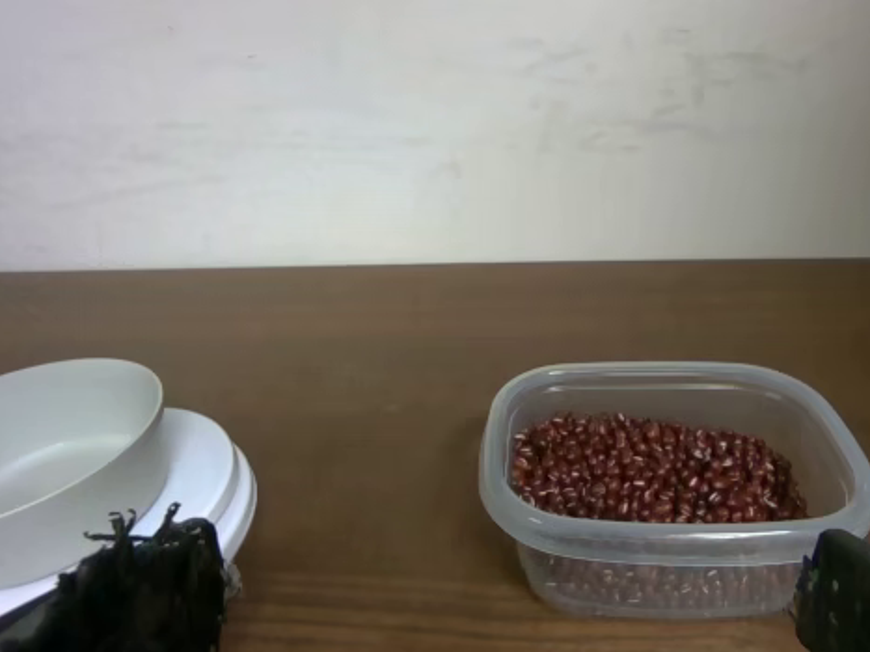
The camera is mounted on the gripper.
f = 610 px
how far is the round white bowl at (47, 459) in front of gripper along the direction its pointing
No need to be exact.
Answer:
about 7 in
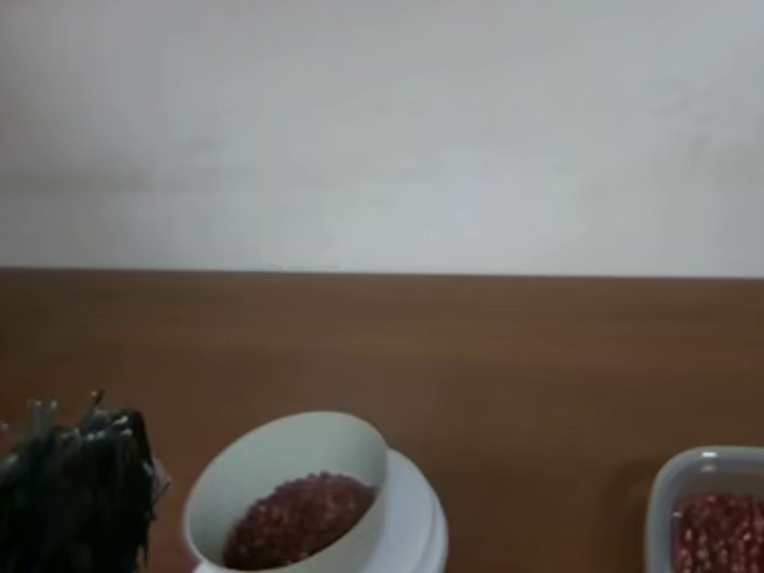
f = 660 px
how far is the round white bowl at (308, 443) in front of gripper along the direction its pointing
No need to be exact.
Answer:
about 10 in
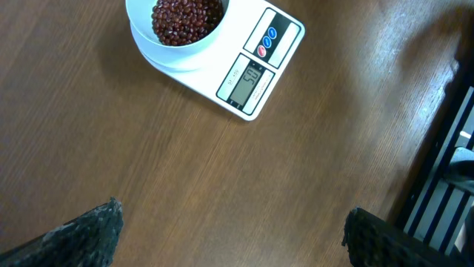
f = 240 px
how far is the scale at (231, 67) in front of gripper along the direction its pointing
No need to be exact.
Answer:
about 10 in
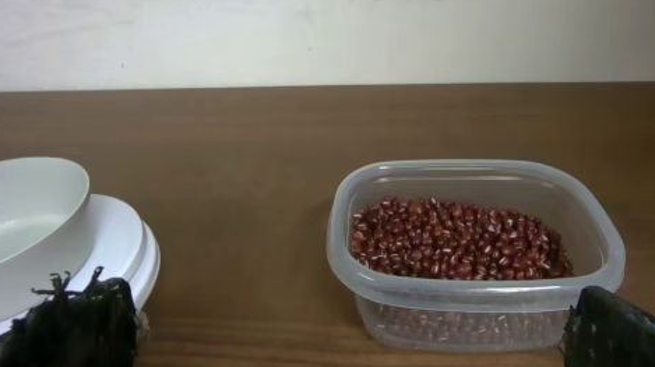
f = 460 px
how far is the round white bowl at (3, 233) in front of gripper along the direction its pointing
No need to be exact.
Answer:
about 7 in
